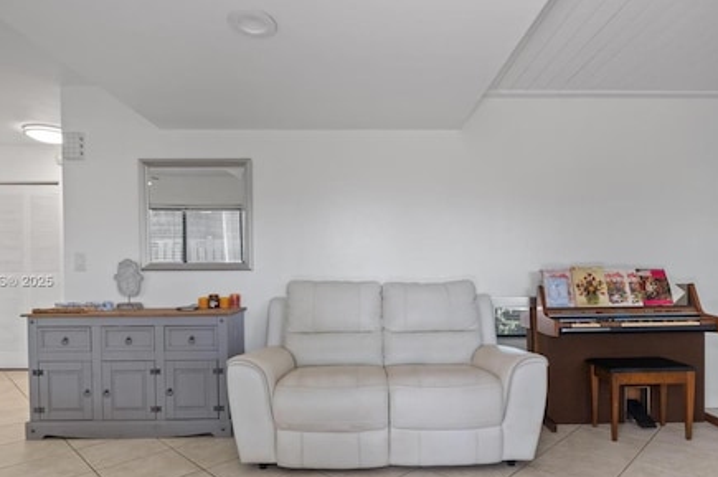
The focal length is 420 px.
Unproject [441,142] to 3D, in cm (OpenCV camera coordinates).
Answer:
(64, -72, 335)

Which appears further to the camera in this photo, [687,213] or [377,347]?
[687,213]

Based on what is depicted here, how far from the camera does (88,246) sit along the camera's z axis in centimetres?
328

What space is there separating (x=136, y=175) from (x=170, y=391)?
1656 mm

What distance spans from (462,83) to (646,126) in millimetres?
1802

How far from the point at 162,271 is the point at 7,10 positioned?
5.96 ft

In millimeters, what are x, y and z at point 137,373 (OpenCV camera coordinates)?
(-1444, 898, 2739)

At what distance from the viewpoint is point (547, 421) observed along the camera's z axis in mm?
2775

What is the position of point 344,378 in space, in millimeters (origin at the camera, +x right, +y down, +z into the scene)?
(-79, 778, 2262)

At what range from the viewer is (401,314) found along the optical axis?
9.22ft

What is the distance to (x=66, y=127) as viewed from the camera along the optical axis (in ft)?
10.9

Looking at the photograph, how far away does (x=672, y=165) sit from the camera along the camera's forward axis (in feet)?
10.8

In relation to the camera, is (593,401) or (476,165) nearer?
(593,401)

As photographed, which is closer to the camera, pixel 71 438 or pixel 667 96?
pixel 71 438

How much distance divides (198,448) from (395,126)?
8.46ft

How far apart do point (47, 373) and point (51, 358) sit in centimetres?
10

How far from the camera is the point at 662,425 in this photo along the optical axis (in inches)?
106

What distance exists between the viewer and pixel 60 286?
4.67 meters

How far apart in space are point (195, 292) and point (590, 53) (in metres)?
3.14

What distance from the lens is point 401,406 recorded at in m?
2.17

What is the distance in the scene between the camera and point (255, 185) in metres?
3.33
